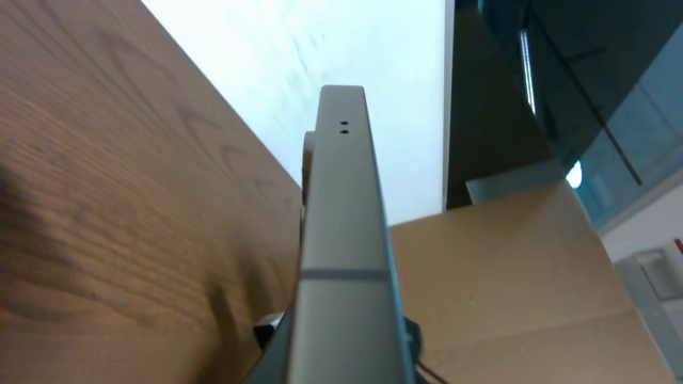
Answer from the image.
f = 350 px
Operator: Tell me the distance from the viewpoint to the surface at column 162, row 301. Answer in a sentence.
Robot: In camera coordinates, the surface at column 162, row 301 has a depth of 12.3 inches.
Operator: Tell me the distance from the viewpoint to the surface at column 470, row 274. Answer in a sentence.
Robot: In camera coordinates, the surface at column 470, row 274 has a depth of 42.4 inches.
Operator: Tell me the distance from the viewpoint to the surface at column 96, row 149. Answer in a sentence.
Robot: In camera coordinates, the surface at column 96, row 149 has a depth of 11.1 inches.
Operator: Tell me the distance from the viewpoint to the surface at column 36, row 298. Answer in a sentence.
Robot: In camera coordinates, the surface at column 36, row 298 has a depth of 8.3 inches.
